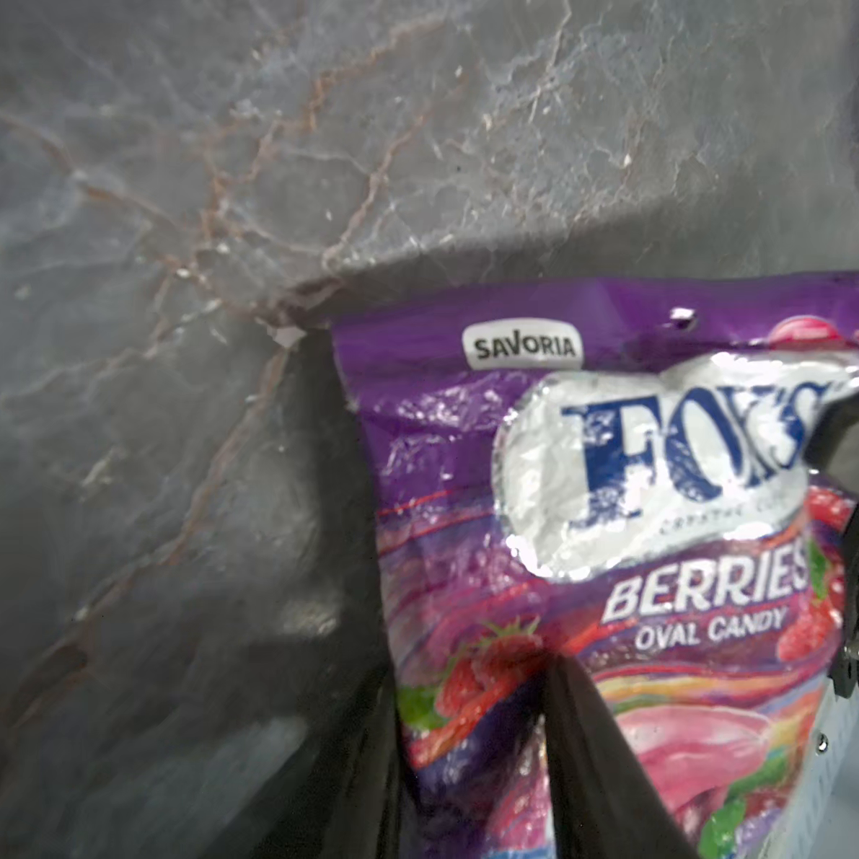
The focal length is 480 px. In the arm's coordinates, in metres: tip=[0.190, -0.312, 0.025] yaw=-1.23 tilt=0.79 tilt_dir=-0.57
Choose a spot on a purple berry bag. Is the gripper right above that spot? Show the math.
Purple berry bag: pixel (609, 521)
Going straight down, the gripper lands at: (464, 692)
Gap right in the picture ~ 0.012 m
Gap up in the picture ~ 0.034 m
Picture right, in the arm's axes = (cos(yaw), sin(yaw)) = (cos(-1.23), sin(-1.23)) = (0.334, -0.942)
Picture up, in the arm's axes = (-sin(yaw), cos(yaw)) = (0.942, 0.334)
Move = gap right * picture right + gap up * picture up = 0.012 * (0.334, -0.942) + 0.034 * (0.942, 0.334) = (0.036, 0.000) m
Target = tip + move = (0.190, -0.312) + (0.036, 0.000) = (0.226, -0.312) m
Distance to move = sqrt(0.036**2 + 0.000**2) = 0.036 m
Lined up (within 0.02 m)? 0.036 >= 0.02, so no
